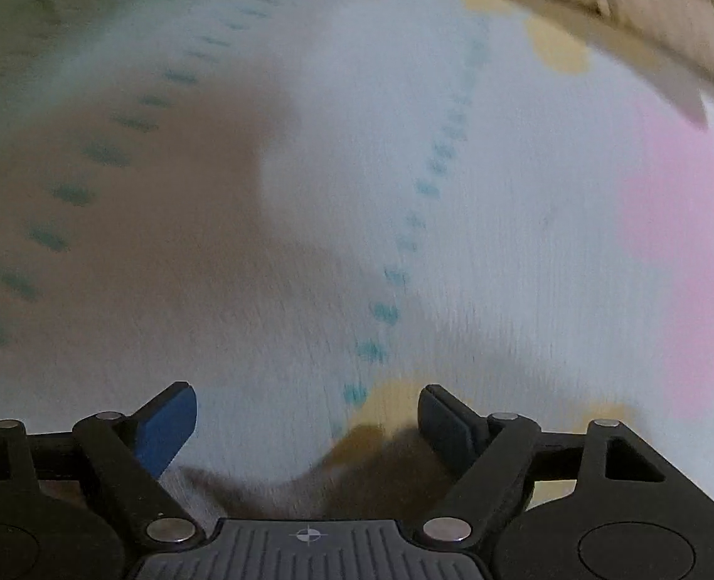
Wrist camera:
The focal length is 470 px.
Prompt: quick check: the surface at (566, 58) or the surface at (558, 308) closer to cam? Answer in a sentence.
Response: The surface at (558, 308) is nearer the lens.

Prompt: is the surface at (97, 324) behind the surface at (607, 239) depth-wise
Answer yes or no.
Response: No

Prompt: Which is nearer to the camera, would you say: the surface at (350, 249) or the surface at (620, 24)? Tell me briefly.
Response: Looks like the surface at (350, 249).

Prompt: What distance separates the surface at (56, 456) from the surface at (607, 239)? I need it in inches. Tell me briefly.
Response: 10.5 inches or so.

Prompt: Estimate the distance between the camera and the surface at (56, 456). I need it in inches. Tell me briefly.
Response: Approximately 3.1 inches.

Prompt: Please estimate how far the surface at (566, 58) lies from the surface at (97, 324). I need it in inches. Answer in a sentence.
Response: It's about 15.5 inches.

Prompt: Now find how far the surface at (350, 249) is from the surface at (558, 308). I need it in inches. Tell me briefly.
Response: Best guess: 4.0 inches.

